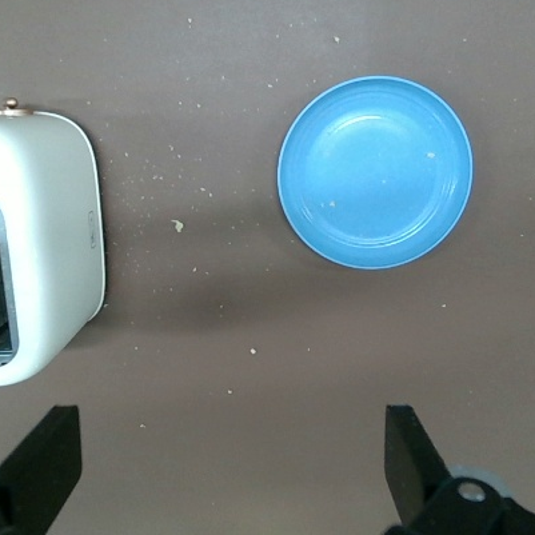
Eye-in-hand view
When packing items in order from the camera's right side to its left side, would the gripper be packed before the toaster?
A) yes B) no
A

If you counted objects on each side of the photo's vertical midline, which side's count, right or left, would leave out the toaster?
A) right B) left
A

